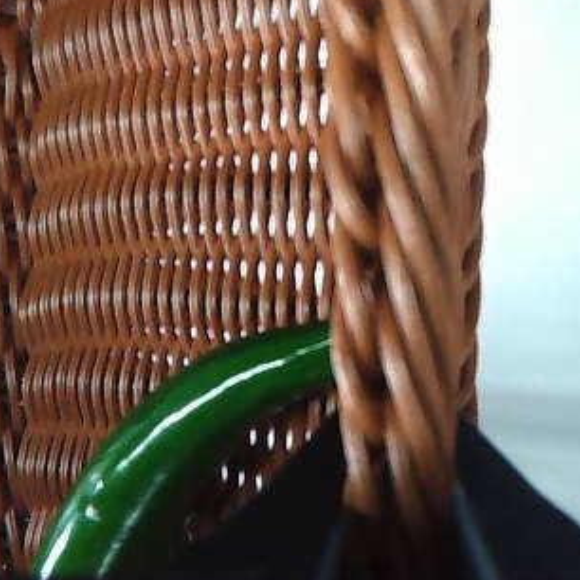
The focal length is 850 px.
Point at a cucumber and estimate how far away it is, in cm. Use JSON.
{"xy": [163, 452], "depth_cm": 16.0}
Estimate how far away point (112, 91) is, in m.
0.24
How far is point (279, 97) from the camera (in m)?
0.21
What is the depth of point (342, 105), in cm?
10.5
